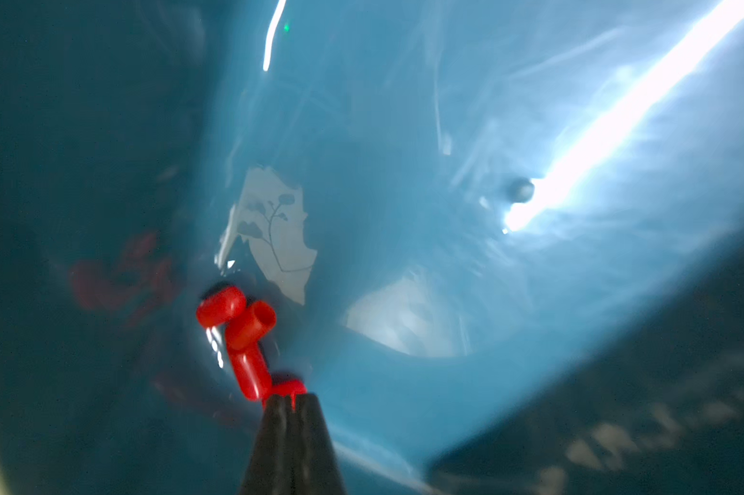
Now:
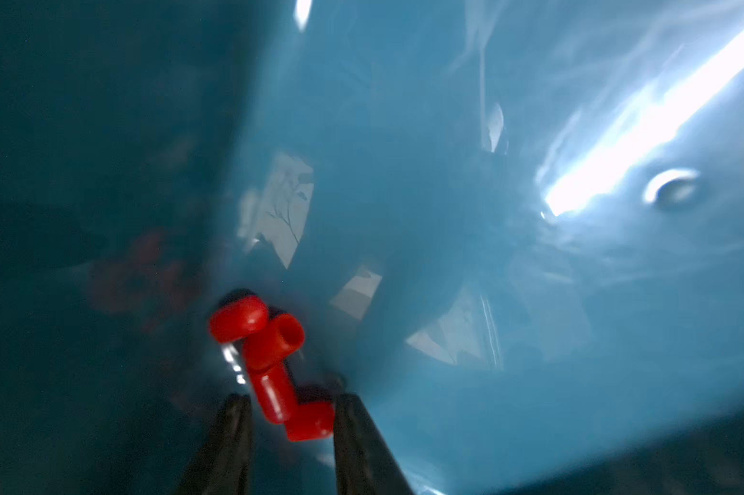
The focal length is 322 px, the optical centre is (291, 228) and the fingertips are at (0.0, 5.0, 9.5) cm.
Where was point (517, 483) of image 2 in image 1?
[457, 442]
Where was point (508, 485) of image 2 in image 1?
[451, 445]
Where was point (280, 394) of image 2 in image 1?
[256, 372]
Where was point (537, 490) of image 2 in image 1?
[474, 446]
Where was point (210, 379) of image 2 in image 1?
[195, 361]
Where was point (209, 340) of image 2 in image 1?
[195, 326]
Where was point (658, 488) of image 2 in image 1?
[565, 427]
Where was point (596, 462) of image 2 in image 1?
[514, 413]
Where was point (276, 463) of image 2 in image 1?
[243, 432]
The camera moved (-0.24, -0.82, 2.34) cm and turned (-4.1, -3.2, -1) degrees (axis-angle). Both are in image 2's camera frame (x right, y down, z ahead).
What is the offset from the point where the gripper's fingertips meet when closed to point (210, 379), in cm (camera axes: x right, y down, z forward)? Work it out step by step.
Same point in image 1: (195, 361)
Lens distortion: small
With the camera's turn undone = (195, 361) rotated by (4.1, 3.2, 1) degrees = (214, 332)
Shift in y = 332 - 379 = -47 px
Pixels from centre = 332 - 228 = 104 px
Depth = (focal length · move down - pixels from centre · move ahead) / shift = (322 · (-0.82) - 104 · 2.34) / (-47) = (-264.04 - 243.36) / (-47) = -507.4 / (-47) = 10.8 cm
Right of the camera ≈ -2.7 cm
Down from the camera ≈ 4.8 cm
From the fingertips = (right, down, depth) - fingertips = (-2.7, 4.8, 10.8) - (0.0, 5.0, 9.5) = (-2.7, -0.2, 1.3) cm
Between the fingers? maybe
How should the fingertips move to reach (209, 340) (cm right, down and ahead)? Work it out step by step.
Same point in image 1: (195, 326)
Lens distortion: small
With the camera's turn undone = (195, 326) rotated by (4.1, 3.2, 1) degrees = (214, 299)
Shift in y = 299 - 340 = -41 px
Pixels from centre = 299 - 228 = 71 px
Depth = (focal length · move down - pixels from centre · move ahead) / shift = (322 · (-0.82) - 71 · 2.34) / (-41) = (-264.04 - 166.14) / (-41) = -430.18 / (-41) = 10.5 cm
Right of the camera ≈ -2.7 cm
Down from the camera ≈ 3.4 cm
From the fingertips = (right, down, depth) - fingertips = (-2.7, 3.4, 10.5) - (0.0, 5.0, 9.5) = (-2.7, -1.6, 1.0) cm
Between the fingers? no
